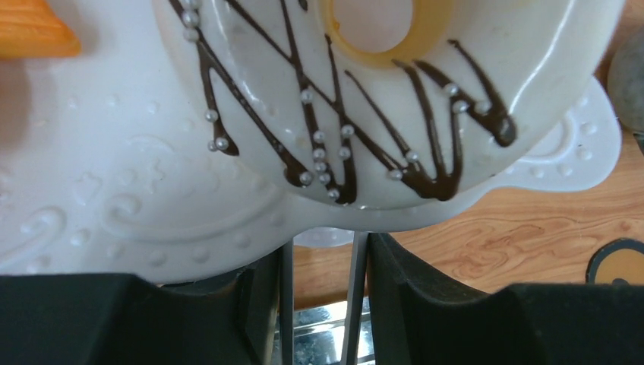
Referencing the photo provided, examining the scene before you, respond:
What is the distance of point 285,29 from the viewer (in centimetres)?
5.6

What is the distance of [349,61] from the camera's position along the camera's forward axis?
0.061 metres

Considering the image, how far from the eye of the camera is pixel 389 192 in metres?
0.067

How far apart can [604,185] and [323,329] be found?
0.249m

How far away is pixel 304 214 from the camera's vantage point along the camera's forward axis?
0.080m

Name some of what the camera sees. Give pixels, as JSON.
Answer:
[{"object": "orange pastry", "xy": [30, 34]}]

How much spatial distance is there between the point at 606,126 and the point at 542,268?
20.6 centimetres

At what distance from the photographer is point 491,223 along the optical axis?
234mm

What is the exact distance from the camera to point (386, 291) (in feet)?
0.261

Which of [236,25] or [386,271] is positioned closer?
[236,25]

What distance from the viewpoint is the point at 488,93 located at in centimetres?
6.0

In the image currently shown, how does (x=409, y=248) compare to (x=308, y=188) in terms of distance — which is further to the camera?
(x=409, y=248)

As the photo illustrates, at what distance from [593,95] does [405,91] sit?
0.051 m

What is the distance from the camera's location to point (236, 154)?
6.5 centimetres

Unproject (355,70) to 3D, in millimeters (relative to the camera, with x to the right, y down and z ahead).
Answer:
(5, -21, 61)

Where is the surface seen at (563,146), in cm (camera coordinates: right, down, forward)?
(5.5, -0.9, 7.6)

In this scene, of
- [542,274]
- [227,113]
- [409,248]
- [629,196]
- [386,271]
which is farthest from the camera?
[629,196]

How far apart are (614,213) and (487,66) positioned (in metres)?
0.288
